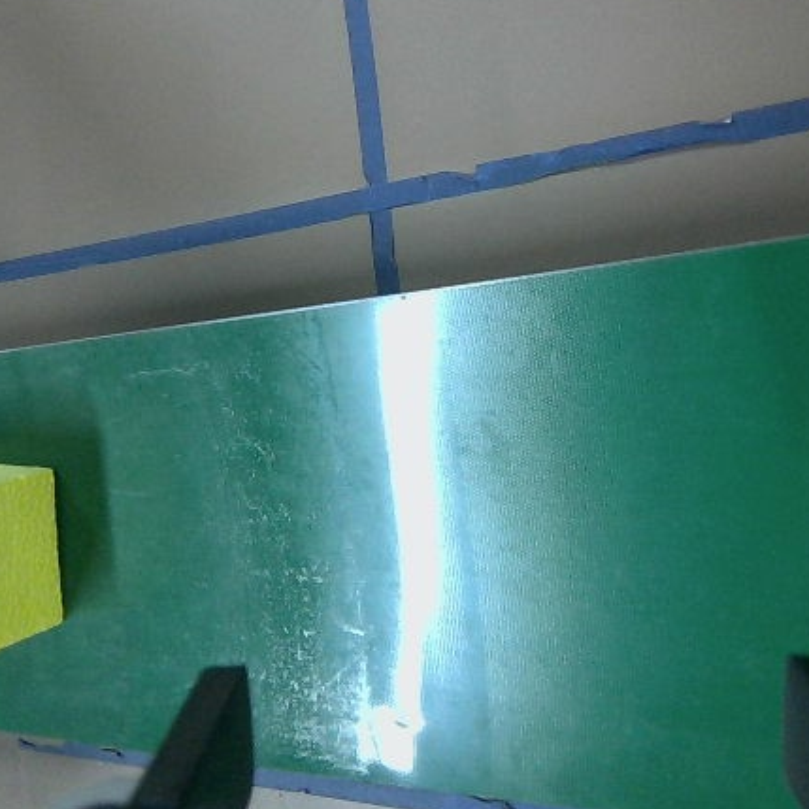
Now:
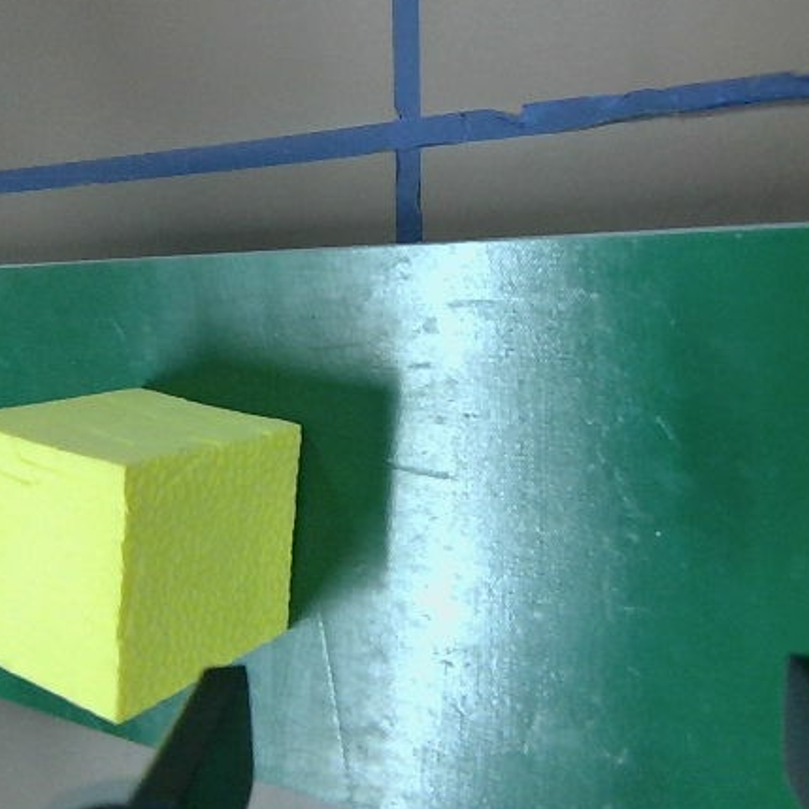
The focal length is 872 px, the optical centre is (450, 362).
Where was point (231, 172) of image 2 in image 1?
[221, 244]
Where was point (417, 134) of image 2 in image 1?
[387, 198]
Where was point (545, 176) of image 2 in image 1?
[501, 224]
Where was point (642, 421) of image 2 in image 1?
[600, 422]
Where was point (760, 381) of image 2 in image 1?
[691, 379]
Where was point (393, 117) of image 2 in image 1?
[363, 185]
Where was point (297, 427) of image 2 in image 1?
moved
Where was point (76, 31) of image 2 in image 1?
[68, 131]
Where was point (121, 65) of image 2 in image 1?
[113, 158]
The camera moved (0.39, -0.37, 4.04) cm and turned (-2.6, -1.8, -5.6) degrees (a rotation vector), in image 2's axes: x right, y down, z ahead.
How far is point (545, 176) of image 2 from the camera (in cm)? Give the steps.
Same point in image 1: (501, 224)
Lens distortion: small
Without the rotation = (501, 224) rotated by (2.6, 1.8, 5.6) degrees = (544, 190)
Disparity in y = 190 - 176 = 14 px
Pixels from centre = 190 - 362 = -172 px
Depth = (focal length * move down - pixels from centre * move ahead) / disparity = (872 * (-0.37) - (-172) * 4.04) / 14 = (-322.64 - (-694.88)) / 14 = 372.24 / 14 = 26.6 cm
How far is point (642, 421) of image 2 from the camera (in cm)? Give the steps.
Same point in image 1: (600, 422)
Lens distortion: small
Without the rotation = (600, 422) rotated by (2.6, 1.8, 5.6) degrees = (623, 398)
Disparity in y = 398 - 421 = -23 px
Pixels from centre = 398 - 362 = 36 px
Depth = (focal length * move down - pixels from centre * move ahead) / disparity = (872 * (-0.37) - 36 * 4.04) / (-23) = (-322.64 - 145.44) / (-23) = -468.08 / (-23) = 20.4 cm
